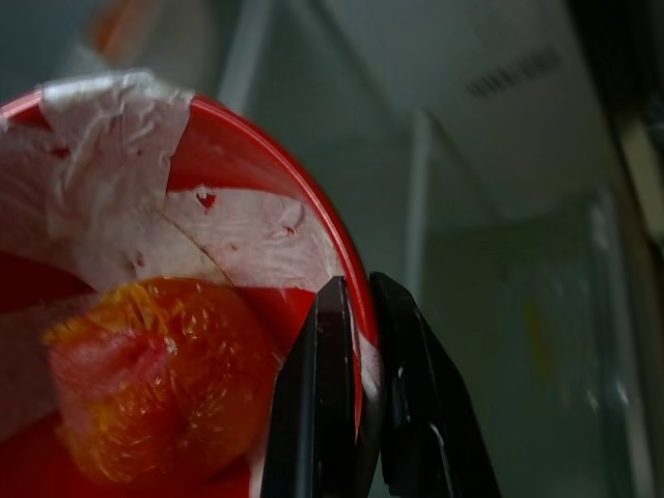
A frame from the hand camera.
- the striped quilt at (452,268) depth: not in frame
